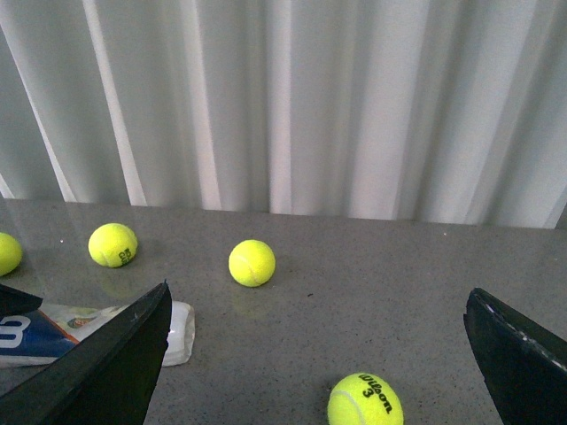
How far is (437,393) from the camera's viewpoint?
37.9cm

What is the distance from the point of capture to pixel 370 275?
1.806ft

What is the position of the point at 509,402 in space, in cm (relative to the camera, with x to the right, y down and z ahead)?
(5.3, 4.4, 8.2)

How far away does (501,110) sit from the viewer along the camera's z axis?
57.8 cm

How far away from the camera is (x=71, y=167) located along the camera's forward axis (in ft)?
2.270

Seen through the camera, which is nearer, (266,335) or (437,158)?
(266,335)

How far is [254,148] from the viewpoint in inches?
26.55

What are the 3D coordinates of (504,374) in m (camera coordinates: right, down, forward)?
(0.053, 0.038, 0.083)

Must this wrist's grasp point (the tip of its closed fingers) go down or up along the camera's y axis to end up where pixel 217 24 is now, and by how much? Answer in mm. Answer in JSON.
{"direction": "up", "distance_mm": 318}

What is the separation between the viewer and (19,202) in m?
0.743

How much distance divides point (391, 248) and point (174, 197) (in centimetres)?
44.8

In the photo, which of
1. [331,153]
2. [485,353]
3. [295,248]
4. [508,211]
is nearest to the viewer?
[485,353]

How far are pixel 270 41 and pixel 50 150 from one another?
1.516ft

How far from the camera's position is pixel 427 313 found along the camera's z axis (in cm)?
48.1

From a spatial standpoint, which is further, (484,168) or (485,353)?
(484,168)

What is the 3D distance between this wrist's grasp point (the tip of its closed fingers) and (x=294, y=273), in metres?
0.456

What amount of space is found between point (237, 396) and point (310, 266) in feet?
0.787

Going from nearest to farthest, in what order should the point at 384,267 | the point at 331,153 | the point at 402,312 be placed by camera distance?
1. the point at 402,312
2. the point at 384,267
3. the point at 331,153

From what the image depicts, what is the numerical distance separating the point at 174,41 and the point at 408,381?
59.8 centimetres

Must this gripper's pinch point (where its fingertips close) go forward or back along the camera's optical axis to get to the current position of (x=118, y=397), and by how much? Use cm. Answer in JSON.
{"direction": "back", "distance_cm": 2.6}

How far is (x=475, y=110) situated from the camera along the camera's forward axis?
0.590m

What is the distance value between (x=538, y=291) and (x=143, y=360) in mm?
612

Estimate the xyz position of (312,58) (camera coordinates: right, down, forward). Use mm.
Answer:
(45, -253, 562)

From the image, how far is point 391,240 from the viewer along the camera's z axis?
63.8 cm

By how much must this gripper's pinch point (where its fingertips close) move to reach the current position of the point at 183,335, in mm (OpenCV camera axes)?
(-116, 105, 279)

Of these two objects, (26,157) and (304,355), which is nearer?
(304,355)

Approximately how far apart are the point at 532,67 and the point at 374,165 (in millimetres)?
288
